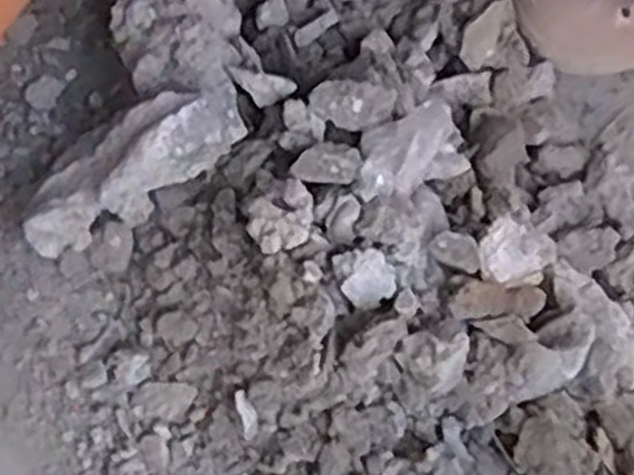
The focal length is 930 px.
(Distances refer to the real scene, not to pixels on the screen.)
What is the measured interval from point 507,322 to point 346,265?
0.285ft

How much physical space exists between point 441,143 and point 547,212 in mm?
86

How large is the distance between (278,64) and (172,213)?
0.119 m

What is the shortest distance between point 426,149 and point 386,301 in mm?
83

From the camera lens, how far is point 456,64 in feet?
1.897

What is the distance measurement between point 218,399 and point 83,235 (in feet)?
0.377

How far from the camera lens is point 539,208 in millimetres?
540

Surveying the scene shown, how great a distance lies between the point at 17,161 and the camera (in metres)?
0.538

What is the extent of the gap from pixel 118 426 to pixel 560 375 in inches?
9.13

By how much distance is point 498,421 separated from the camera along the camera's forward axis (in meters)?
0.483

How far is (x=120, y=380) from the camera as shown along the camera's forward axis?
1.613 ft

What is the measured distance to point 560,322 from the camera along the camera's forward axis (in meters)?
0.488

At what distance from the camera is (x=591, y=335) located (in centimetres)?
48.7

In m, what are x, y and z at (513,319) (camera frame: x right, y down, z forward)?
(0.098, 0.042, 0.470)

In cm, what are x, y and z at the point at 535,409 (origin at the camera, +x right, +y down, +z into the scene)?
(11.3, 9.0, 48.5)

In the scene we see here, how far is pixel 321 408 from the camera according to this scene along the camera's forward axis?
469 mm

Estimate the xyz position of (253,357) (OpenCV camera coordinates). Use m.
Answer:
(-0.033, 0.062, 0.476)

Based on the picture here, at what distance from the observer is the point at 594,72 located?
599 mm
